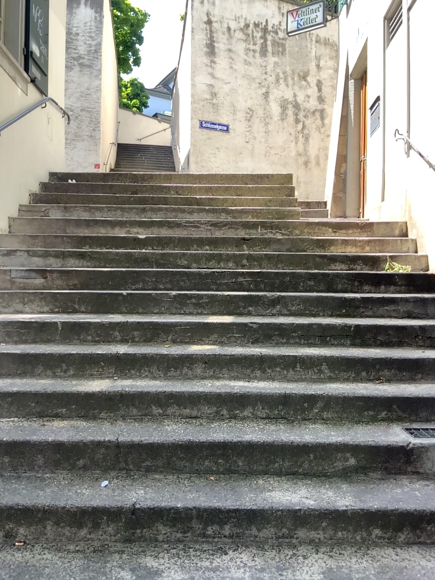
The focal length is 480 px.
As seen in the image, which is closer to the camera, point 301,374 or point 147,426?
point 147,426

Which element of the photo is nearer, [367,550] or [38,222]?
[367,550]

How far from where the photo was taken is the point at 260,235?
4543 millimetres

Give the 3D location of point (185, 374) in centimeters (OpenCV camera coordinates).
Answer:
(-19, 50, 281)

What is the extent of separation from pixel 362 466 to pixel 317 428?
27 centimetres

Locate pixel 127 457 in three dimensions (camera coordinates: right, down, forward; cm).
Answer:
(-44, 82, 232)

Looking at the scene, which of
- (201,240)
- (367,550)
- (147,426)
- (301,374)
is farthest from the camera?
(201,240)

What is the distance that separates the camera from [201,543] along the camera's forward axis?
1955 mm

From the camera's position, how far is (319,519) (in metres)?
2.04

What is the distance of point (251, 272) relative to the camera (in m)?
4.01

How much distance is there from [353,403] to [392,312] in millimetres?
1033

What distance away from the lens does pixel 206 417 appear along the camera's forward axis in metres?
2.50

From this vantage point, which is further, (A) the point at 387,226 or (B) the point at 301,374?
(A) the point at 387,226

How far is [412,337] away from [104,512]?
2178 mm

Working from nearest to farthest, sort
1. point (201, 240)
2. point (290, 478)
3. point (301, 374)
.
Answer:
point (290, 478) → point (301, 374) → point (201, 240)

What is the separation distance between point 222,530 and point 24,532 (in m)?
0.81

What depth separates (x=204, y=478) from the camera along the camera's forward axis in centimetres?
220

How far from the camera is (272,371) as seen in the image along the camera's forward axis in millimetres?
2832

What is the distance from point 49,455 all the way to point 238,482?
2.98 ft

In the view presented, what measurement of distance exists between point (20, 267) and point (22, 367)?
1.38 metres

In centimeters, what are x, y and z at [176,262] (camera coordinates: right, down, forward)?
(-36, -22, 416)

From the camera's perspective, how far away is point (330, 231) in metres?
4.58

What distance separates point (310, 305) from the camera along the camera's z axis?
3.53 m
